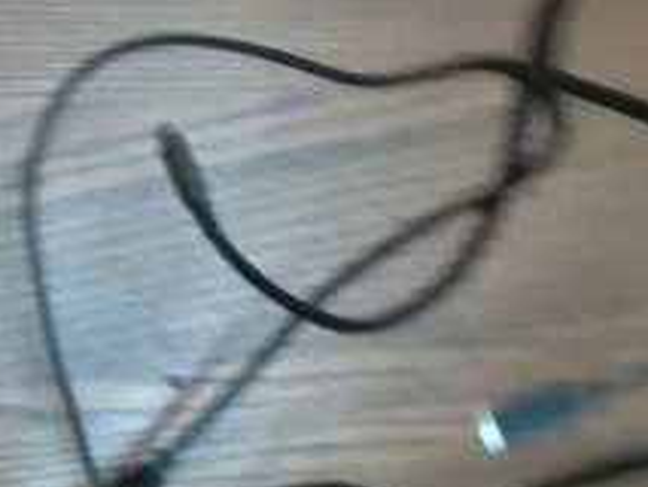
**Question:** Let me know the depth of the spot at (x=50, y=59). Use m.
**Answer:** It's roughly 0.427 meters from the lens.

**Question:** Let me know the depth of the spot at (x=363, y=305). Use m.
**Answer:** It's roughly 0.446 meters from the lens.

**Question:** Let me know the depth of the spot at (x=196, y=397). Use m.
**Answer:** It's roughly 0.416 meters from the lens.

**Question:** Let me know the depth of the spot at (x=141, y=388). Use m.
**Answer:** It's roughly 0.410 meters from the lens.

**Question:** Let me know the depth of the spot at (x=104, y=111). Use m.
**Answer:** It's roughly 0.430 meters from the lens.

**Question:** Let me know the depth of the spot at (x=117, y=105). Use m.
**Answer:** It's roughly 0.431 meters from the lens.

